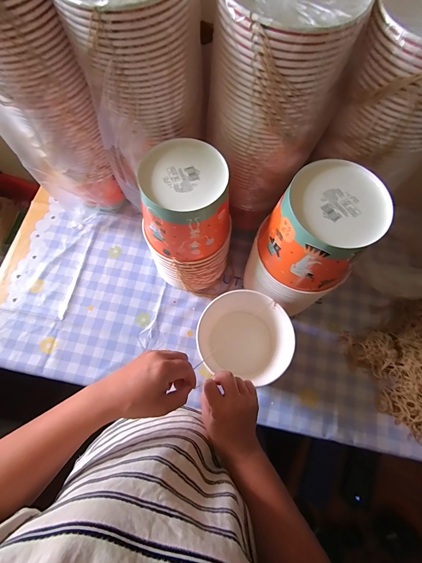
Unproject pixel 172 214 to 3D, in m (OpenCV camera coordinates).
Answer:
(-0.054, -0.094, 0.388)

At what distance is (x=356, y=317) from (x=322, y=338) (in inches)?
3.71

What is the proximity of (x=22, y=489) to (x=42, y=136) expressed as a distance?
0.499 meters

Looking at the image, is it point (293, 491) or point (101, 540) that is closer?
point (101, 540)

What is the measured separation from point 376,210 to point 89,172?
52.5 centimetres

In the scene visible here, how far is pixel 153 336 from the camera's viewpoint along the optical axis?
23.96 inches

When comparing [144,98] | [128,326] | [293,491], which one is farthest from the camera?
[293,491]

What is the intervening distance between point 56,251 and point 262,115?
1.868ft

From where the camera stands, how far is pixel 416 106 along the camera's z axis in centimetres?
31.9

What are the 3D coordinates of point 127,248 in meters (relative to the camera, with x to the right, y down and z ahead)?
(-0.208, -0.082, 0.686)

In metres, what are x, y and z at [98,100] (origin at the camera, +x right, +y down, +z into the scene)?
(-0.165, -0.266, 0.403)

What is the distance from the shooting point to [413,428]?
551 mm

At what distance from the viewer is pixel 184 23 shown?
1.092 ft

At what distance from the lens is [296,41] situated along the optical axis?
0.284m

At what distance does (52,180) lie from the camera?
1.859 feet

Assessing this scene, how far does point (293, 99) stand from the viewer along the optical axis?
341 mm

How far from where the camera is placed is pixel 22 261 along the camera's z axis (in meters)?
0.669

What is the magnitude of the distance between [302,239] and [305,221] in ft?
0.076

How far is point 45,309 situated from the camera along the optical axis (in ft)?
2.050

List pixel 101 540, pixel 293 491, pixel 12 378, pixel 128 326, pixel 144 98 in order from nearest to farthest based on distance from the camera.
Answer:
pixel 101 540 < pixel 144 98 < pixel 128 326 < pixel 293 491 < pixel 12 378

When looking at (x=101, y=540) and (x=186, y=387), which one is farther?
(x=186, y=387)

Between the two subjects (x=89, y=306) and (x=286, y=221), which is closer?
(x=286, y=221)

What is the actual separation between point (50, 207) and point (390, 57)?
0.743m
